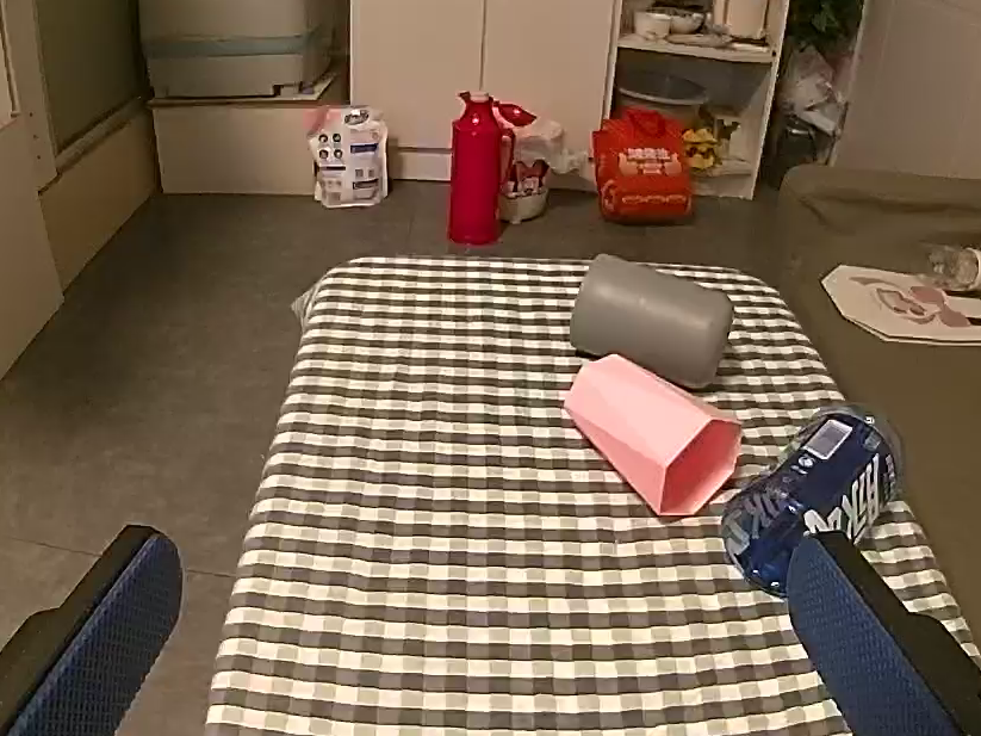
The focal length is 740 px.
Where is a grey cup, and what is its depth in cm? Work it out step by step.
Location: (653, 321)
Opposite edges: (576, 297), (726, 346)
Apparent size = sqrt((726 - 576)^2 + (346 - 297)^2) = 158 px
Real size: about 10.7 cm
Distance = focal length * real size / apparent size = 740 * 10.7 / 158 = 50.1 cm
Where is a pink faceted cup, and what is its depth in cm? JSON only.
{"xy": [653, 434], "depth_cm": 39.1}
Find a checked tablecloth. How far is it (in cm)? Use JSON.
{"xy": [490, 703], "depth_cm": 30.5}
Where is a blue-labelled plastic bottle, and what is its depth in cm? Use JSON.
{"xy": [812, 500], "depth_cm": 33.0}
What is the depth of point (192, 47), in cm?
175.5
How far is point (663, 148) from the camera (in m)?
1.846
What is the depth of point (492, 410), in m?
0.480
